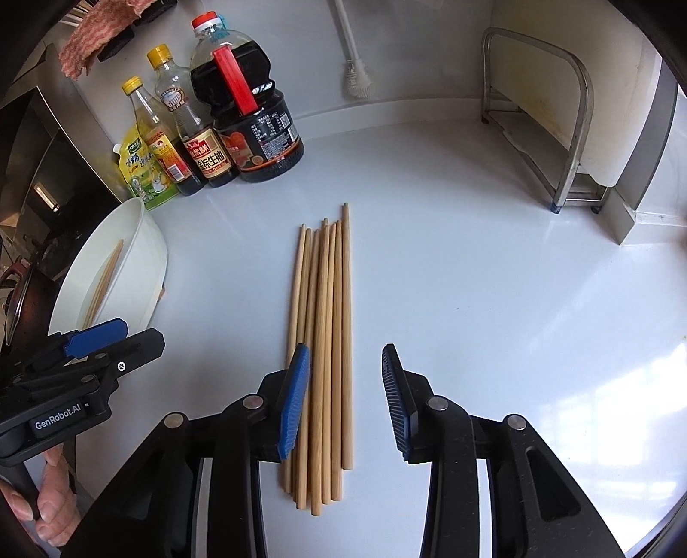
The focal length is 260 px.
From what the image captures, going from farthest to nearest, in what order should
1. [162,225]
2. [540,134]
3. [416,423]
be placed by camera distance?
1. [162,225]
2. [540,134]
3. [416,423]

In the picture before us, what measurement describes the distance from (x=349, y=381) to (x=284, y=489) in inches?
3.69

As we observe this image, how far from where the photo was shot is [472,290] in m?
0.189

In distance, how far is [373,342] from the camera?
0.188 m

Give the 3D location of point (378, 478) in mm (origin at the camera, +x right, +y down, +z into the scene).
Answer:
(22, 121, 139)

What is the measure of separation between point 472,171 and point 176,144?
421mm

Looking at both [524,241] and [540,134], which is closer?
[524,241]

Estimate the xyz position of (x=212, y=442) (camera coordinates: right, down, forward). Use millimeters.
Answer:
(-41, 46, 64)

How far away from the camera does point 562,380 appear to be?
0.447 feet

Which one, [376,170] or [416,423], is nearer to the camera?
[416,423]

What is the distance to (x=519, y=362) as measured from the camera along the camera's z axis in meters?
0.153

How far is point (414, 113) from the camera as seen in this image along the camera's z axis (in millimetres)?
322

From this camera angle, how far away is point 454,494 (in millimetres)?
42

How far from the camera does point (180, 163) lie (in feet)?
1.065

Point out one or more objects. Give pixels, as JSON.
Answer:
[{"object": "metal rack", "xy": [554, 120]}]

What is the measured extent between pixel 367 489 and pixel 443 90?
47.4 cm

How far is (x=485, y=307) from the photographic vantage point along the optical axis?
0.180 metres

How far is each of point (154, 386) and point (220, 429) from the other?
227mm
